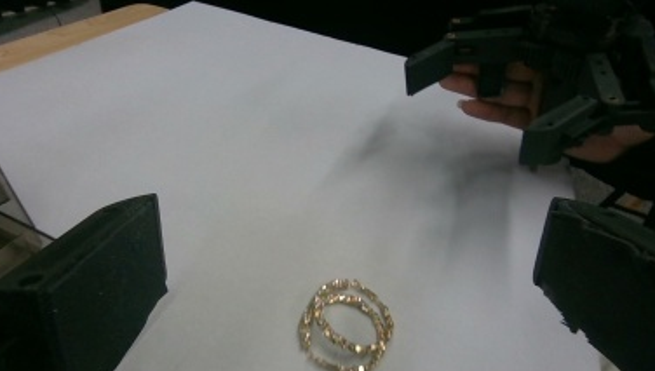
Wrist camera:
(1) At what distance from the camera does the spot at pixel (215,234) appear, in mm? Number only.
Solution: 231
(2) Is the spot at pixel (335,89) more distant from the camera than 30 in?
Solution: No
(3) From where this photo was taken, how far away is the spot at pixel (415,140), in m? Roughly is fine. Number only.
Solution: 0.34
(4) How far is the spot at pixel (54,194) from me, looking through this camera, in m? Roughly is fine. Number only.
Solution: 0.24
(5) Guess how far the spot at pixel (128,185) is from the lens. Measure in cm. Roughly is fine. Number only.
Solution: 25
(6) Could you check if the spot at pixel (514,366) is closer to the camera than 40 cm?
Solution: Yes
